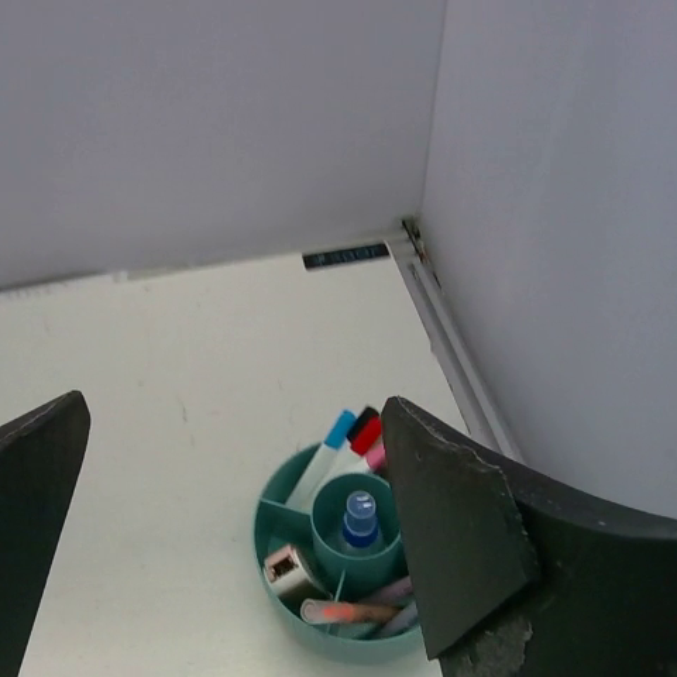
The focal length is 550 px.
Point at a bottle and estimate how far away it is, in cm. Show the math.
Pixel: (361, 536)
Endpoints: (343, 523), (378, 523)
Size in the image = 378 - 343 = 35 px
Physical size ≈ 2.2 cm
Distance from the camera = focal length * physical size / size in the image = 550 * 2.2 / 35 = 34.6 cm
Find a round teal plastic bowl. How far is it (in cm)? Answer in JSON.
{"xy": [279, 525], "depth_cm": 41.8}
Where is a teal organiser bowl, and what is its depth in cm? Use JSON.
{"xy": [349, 577], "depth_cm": 36.7}
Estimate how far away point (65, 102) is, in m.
0.603
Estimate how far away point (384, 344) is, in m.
0.615
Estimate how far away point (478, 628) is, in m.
0.088
